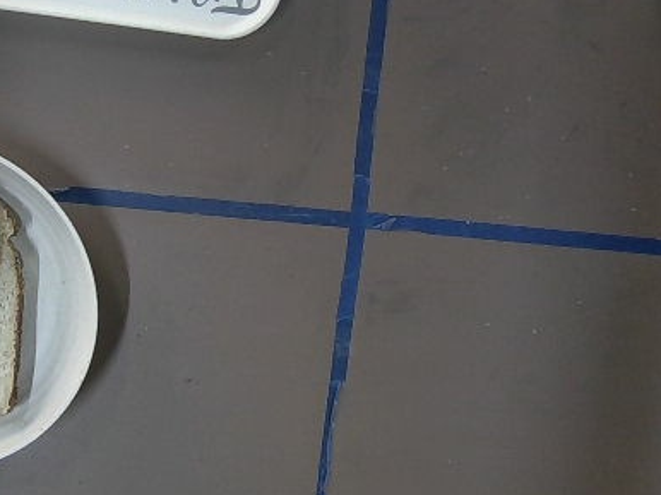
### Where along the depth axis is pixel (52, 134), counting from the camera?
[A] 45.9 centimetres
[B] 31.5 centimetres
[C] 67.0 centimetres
A

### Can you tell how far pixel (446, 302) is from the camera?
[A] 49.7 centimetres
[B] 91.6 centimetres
A

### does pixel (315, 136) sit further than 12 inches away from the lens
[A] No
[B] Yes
B

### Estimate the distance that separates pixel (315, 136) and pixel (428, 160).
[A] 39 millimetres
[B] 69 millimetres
B

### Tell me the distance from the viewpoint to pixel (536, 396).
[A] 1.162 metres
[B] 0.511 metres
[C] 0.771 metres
B

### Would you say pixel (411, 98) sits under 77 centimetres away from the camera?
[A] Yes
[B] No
A

